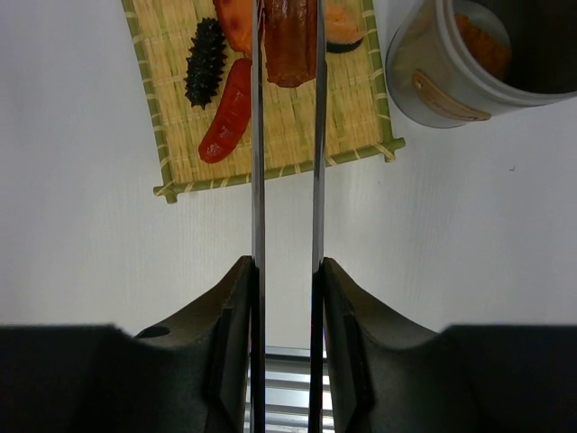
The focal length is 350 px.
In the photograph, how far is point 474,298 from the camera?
33.4 centimetres

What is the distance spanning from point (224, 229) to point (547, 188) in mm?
298

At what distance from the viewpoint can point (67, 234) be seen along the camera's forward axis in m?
0.360

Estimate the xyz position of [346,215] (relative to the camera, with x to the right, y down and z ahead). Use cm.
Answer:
(5.1, -0.5, 33.1)

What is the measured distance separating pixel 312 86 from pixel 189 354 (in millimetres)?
300

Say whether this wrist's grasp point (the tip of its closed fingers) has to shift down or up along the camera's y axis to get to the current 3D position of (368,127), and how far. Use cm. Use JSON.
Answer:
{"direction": "up", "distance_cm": 9.9}

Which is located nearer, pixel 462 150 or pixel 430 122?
pixel 430 122

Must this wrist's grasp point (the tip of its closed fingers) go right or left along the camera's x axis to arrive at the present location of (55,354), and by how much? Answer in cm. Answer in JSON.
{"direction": "left", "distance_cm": 2.0}

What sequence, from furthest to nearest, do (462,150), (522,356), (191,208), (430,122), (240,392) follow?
(191,208), (462,150), (430,122), (240,392), (522,356)

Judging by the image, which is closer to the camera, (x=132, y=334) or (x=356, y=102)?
(x=356, y=102)

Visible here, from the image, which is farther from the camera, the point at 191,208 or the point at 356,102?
the point at 191,208

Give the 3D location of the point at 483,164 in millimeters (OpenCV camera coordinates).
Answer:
(171, -50, 313)

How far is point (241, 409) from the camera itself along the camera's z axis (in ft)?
0.265

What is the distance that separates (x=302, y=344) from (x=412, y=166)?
20.4 centimetres

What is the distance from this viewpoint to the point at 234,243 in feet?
1.134

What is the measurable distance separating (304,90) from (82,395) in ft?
1.018

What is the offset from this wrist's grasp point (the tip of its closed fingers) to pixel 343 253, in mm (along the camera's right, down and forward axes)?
(51, 12, 188)

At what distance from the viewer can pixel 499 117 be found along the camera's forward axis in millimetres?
305

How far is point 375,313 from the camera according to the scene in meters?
0.087

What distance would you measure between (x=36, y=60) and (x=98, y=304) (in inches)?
9.73

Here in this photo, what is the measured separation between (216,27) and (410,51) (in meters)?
0.168

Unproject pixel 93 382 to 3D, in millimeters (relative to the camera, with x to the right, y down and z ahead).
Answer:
(-18, 14, 31)

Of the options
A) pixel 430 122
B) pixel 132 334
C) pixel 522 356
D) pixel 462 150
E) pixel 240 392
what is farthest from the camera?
pixel 132 334

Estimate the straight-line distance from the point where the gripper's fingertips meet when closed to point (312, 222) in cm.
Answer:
18.7

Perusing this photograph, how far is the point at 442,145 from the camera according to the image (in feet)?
1.027

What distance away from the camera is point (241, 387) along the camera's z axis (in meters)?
0.080

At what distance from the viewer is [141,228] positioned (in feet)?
1.154
